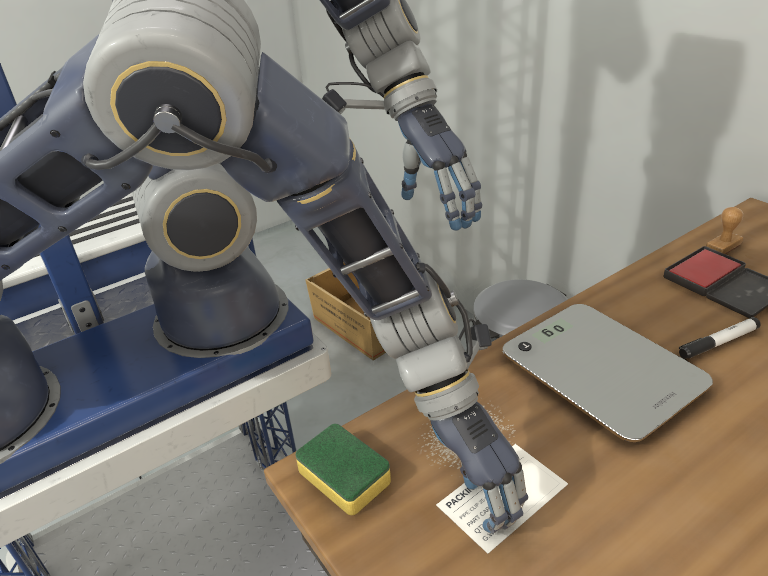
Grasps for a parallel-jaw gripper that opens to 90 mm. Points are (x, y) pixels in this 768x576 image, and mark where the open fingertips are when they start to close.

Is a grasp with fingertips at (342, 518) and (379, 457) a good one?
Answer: Yes

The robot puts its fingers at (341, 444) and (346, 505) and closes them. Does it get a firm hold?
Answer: No

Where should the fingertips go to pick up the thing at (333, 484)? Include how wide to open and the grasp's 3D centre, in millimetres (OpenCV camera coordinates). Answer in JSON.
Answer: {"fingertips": [[328, 509], [393, 467]], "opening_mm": 89, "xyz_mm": [-24, 221, 693]}

